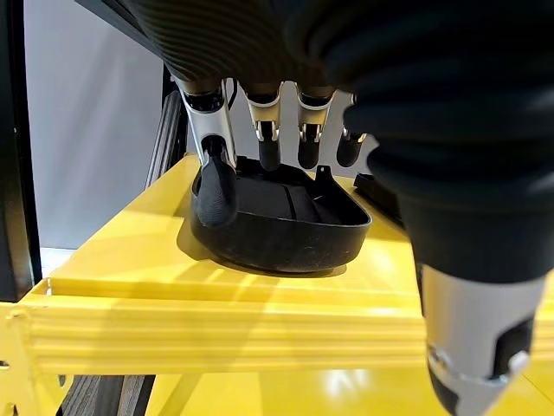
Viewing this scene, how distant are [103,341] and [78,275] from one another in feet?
0.11

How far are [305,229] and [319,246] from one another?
1.4cm

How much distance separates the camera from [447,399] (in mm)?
71

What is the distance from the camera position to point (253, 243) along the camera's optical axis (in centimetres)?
14.7

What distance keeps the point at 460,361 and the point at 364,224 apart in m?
0.11

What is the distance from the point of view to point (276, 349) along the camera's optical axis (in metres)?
0.14

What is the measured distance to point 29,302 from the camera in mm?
110

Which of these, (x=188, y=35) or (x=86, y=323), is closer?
(x=188, y=35)

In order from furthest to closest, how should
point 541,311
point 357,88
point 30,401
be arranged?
point 541,311 → point 30,401 → point 357,88

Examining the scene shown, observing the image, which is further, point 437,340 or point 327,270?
point 327,270

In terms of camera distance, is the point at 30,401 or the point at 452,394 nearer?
the point at 452,394

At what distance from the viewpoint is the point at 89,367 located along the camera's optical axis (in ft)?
0.39

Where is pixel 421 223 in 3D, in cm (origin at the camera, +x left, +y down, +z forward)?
(-3.1, 0.0, 6.0)

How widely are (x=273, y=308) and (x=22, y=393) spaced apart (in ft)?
0.36

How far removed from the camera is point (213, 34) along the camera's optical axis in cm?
7.1

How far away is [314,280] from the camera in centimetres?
15.7

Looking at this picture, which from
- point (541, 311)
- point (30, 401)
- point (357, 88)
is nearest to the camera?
point (357, 88)

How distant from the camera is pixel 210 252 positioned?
16.6 centimetres

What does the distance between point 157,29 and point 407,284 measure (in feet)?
0.58

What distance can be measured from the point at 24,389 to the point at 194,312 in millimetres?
74

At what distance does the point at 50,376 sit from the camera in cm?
11.5

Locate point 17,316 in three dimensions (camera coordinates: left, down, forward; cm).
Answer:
(10.5, 3.7, 10.7)

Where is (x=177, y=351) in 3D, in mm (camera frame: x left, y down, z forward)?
(49, 60, 127)
